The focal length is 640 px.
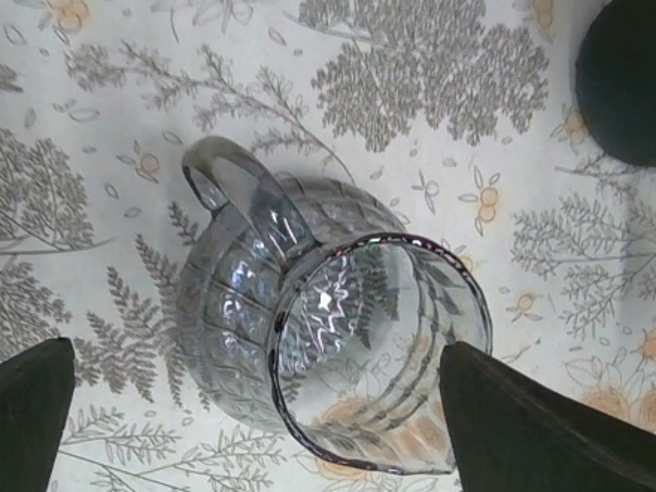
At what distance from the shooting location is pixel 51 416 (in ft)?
0.421

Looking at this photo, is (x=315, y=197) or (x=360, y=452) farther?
(x=315, y=197)

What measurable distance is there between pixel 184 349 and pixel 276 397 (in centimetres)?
9.3

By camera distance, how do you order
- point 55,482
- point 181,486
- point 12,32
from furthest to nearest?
1. point 181,486
2. point 55,482
3. point 12,32

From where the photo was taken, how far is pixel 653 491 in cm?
7.1

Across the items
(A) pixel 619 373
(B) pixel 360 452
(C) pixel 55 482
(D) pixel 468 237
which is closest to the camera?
(B) pixel 360 452

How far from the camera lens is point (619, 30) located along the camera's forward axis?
31.2 centimetres

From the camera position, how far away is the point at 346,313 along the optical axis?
300 mm

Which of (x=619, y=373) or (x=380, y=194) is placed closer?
(x=380, y=194)

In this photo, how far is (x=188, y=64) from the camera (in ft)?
0.864

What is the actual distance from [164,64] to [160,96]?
13 millimetres

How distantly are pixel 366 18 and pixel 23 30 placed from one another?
0.472 feet

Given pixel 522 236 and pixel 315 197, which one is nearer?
pixel 315 197

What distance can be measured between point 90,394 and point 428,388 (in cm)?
14.3

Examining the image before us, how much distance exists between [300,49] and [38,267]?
0.144m

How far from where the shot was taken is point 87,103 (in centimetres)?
25.0

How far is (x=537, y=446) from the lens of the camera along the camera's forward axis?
0.326 feet

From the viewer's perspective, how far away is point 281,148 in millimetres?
281

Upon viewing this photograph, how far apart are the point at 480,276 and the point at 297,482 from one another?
0.439 feet

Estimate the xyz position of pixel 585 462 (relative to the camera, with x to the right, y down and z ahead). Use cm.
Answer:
(3.3, 2.8, 8.5)

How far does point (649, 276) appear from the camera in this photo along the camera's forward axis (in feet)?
1.189

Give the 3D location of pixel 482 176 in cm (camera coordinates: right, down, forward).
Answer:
(7.3, -3.3, 31.9)

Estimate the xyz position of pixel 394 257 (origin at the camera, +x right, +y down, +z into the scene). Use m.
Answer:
(0.030, 0.005, 0.305)
